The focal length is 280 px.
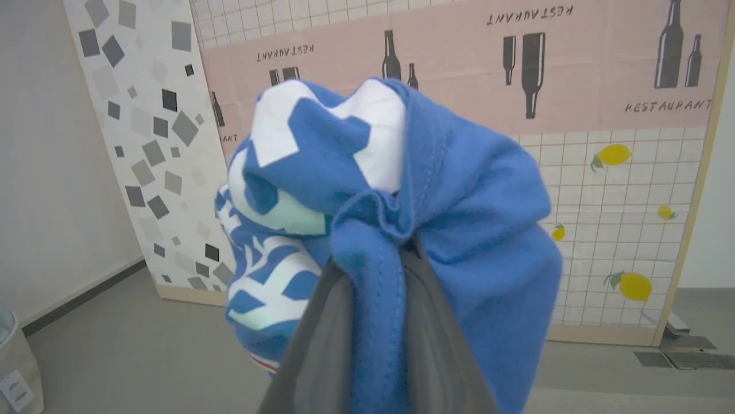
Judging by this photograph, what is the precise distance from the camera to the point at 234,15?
0.669 metres

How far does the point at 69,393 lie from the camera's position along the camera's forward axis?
0.760 metres

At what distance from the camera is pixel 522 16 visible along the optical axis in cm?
54.4

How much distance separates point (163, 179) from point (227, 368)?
24.52 inches

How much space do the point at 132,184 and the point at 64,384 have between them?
64.4cm

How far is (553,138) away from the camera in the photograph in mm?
599

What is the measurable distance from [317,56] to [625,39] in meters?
0.626

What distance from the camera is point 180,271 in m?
1.049

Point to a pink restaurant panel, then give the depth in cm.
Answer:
(573, 58), 54.4 cm

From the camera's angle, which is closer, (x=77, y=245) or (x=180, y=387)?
(x=180, y=387)

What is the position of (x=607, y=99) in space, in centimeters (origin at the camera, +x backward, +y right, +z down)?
(-55.1, 48.7, -19.7)

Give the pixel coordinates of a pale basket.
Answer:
(13, 364)

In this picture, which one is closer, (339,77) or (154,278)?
(339,77)

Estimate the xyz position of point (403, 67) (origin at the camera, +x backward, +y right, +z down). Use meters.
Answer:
(-0.629, 0.085, -0.290)

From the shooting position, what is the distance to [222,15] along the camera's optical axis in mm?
675

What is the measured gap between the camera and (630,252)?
62.7cm

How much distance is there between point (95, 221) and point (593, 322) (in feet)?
6.112

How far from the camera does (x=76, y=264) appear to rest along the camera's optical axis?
114.7 cm

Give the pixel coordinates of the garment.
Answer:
(476,218)

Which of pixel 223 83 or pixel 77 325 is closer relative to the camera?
pixel 223 83
